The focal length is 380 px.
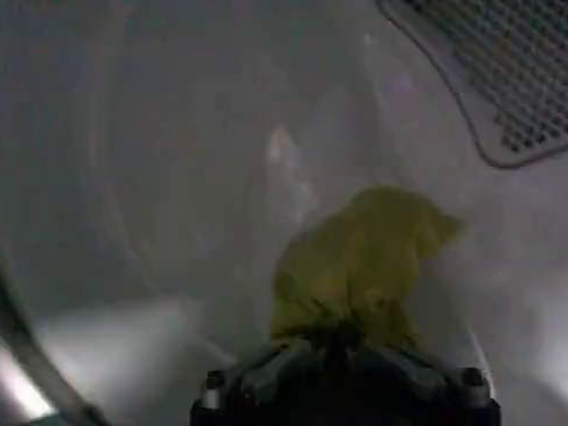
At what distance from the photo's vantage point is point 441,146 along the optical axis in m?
0.301

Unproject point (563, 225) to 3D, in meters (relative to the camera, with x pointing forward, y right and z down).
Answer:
(0.280, 0.217, 0.009)

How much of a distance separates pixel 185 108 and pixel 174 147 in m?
0.034

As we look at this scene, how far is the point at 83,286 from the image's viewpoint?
0.320 meters

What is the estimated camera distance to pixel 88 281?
0.322 meters

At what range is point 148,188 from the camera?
0.329 metres

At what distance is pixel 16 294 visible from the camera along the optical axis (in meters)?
0.309

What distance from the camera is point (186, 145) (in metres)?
0.320

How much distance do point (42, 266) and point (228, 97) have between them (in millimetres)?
199

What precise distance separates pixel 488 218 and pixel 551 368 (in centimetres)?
12.4

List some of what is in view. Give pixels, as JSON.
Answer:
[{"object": "clothes", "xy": [355, 261]}]

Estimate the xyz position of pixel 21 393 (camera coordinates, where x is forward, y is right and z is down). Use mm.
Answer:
(294, -195, 134)

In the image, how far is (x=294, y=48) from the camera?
0.293 meters

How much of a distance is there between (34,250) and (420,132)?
0.320 m

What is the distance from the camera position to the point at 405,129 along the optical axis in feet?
0.990
